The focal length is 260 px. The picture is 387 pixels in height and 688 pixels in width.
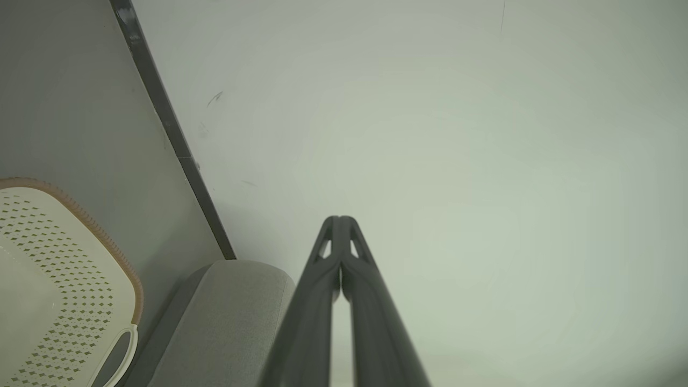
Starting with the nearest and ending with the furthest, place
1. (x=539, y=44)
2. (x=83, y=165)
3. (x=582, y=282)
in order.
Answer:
1. (x=83, y=165)
2. (x=539, y=44)
3. (x=582, y=282)

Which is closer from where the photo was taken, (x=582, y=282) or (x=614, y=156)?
(x=614, y=156)

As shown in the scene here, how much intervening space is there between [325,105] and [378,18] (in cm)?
23.9

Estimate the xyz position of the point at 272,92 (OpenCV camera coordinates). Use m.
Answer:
(-0.188, -0.299, 0.681)

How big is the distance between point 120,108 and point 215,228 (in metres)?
0.446

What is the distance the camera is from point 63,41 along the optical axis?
1.536 ft

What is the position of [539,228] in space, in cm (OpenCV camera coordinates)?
(68.1, 8.0, 89.2)

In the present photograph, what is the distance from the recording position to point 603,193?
32.10 inches

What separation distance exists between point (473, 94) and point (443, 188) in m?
0.280

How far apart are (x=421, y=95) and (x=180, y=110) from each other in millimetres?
656

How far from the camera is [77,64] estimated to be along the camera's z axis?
502 millimetres

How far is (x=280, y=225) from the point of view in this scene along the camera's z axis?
0.900 metres

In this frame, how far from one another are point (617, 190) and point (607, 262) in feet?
1.270

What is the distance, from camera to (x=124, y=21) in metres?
0.585

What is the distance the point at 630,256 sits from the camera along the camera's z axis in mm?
903

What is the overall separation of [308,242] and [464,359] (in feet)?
3.473

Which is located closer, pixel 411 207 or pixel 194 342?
pixel 194 342

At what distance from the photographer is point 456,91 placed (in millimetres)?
683

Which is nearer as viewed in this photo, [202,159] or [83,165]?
[83,165]

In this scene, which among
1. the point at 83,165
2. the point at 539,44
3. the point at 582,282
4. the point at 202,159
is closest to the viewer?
the point at 83,165

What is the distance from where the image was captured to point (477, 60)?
646 mm

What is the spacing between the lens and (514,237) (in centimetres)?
91.1

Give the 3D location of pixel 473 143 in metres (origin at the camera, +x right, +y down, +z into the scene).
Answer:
(0.375, -0.181, 0.748)
